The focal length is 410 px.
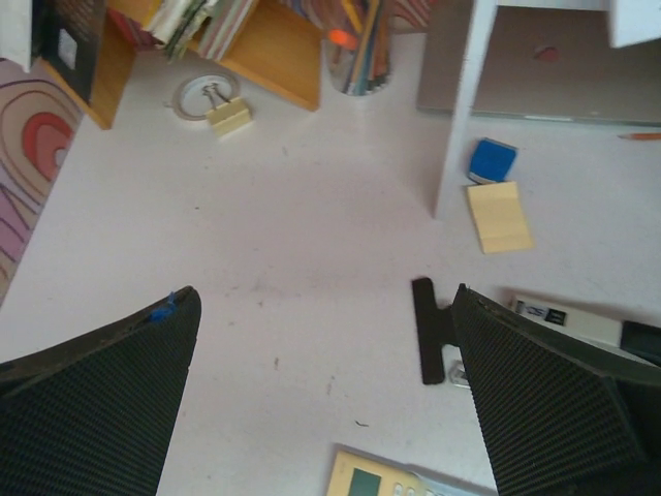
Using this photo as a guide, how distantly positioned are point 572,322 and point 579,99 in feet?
0.95

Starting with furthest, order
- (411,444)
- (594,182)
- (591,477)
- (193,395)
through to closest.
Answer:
(594,182) > (193,395) > (411,444) > (591,477)

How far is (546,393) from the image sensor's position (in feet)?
0.28

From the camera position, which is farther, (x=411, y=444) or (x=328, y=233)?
(x=328, y=233)

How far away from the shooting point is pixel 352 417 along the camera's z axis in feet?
1.18

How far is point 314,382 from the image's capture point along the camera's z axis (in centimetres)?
37.7

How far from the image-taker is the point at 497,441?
0.359 feet

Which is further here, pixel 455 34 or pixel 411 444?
pixel 455 34

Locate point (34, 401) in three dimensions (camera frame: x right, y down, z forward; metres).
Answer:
(-0.054, 0.028, 0.073)

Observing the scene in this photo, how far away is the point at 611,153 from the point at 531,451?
1.539ft

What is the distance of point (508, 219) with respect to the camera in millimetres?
421

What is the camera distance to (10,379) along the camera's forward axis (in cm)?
7.5

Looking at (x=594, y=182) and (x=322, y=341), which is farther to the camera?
(x=594, y=182)

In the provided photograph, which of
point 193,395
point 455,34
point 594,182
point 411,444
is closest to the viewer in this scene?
point 411,444

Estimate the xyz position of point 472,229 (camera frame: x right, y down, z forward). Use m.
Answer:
(0.149, -0.019, 0.426)

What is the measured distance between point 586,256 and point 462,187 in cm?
14.1

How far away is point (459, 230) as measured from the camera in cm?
42.7

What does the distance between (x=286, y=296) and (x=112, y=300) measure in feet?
0.64

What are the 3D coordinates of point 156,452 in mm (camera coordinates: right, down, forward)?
(-51, 59, 117)

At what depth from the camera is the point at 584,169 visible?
44.2 cm

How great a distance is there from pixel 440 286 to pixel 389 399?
119 millimetres

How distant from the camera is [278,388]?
1.242ft

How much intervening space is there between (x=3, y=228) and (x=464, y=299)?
612 millimetres
